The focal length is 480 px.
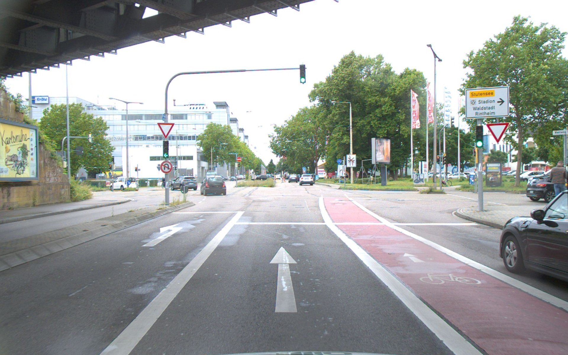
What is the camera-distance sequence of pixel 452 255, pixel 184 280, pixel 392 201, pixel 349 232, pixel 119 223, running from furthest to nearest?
pixel 392 201 → pixel 119 223 → pixel 349 232 → pixel 452 255 → pixel 184 280

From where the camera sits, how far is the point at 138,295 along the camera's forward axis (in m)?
6.41

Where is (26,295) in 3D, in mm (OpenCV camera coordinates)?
(-3485, 1535, 6355)

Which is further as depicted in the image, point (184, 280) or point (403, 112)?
point (403, 112)

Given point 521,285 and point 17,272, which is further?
point 17,272

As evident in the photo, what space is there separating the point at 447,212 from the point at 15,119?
21.1m

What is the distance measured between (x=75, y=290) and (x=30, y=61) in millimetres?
10821

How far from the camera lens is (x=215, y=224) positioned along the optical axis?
15372mm

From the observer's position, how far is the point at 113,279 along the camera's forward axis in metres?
7.36

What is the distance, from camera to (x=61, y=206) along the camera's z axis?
88.9 feet

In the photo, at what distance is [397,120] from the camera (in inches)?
3086

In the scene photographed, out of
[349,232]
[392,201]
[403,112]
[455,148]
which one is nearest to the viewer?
[349,232]

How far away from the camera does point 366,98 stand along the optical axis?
262 ft

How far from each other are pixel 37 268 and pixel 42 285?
1.35 m

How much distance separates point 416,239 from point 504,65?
31876 millimetres

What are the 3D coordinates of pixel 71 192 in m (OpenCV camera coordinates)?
(-13.92, 1.08, 30.67)

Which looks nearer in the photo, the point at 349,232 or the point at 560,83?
the point at 349,232

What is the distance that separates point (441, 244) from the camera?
1099cm

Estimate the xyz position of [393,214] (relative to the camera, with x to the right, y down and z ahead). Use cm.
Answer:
(412, 151, 1879)

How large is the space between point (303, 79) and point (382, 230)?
10556 mm

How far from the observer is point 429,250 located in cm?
1009

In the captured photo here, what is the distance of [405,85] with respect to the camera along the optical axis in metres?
75.4

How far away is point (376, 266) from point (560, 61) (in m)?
36.6
